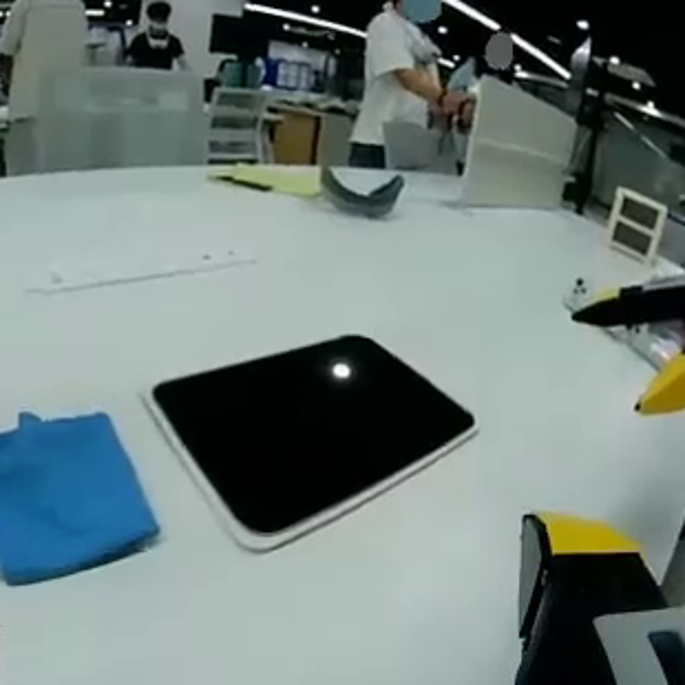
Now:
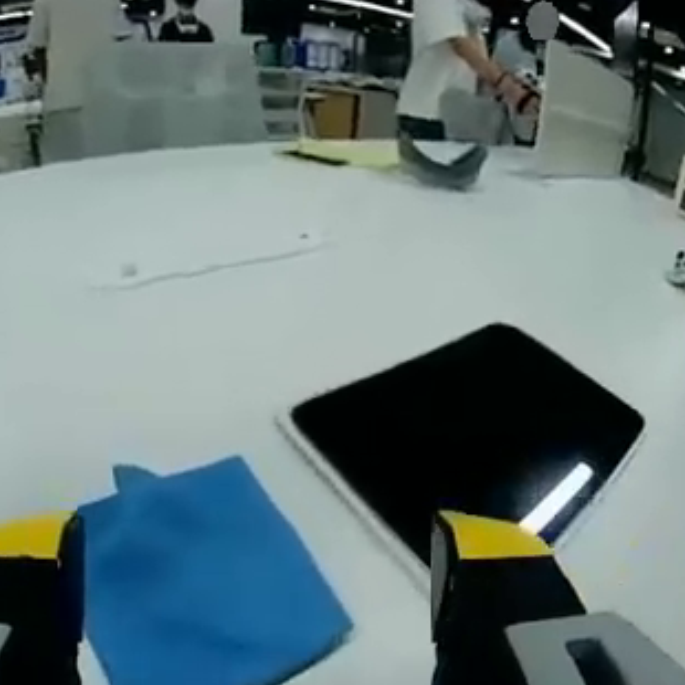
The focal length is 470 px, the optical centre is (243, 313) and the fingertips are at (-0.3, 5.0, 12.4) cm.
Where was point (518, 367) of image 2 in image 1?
[363, 370]
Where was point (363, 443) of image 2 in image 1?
[203, 414]
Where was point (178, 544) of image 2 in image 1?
[50, 465]
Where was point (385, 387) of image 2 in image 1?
[235, 377]
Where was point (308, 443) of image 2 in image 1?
[161, 413]
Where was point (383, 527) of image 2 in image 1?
[201, 473]
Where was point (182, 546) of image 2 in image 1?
[53, 467]
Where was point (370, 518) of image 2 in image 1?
[192, 466]
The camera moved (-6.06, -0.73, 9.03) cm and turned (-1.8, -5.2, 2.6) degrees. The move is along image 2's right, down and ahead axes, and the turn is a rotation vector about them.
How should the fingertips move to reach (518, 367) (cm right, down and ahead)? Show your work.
In image 1: (363, 370)
Lens distortion: too large to triangulate
Depth by eye ≈ 29.9 cm
Right of the camera ≈ 20.1 cm
Down from the camera ≈ 4.0 cm
From the fingertips = (right, down, depth) - fingertips = (20.1, 4.0, 29.9) - (-0.3, 5.0, 12.4) = (20.4, -1.0, 17.5) cm
Between the fingers? no
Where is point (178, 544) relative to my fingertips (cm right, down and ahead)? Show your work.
In image 1: (50, 465)
Lens distortion: large, but it has little effect on this depth
Corrected for the turn = (50, 465) rotated by (1.8, 5.2, -2.6) degrees = (106, 452)
Parallax in y = 452 - 544 = -92 px
Pixels from centre = 452 - 313 = 139 px
Depth = (focal length × move down - pixels from centre × move ahead) / parallax = (470 × (-0.73) - 139 × 9.03) / (-92) = (-343.1 - 1255.17) / (-92) = -1598.27 / (-92) = 17.4 cm
Right of the camera ≈ -2.6 cm
Down from the camera ≈ 9.4 cm
From the fingertips = (right, down, depth) - fingertips = (-2.6, 9.4, 17.4) - (-0.3, 5.0, 12.4) = (-2.3, 4.4, 5.0) cm
Between the fingers? no
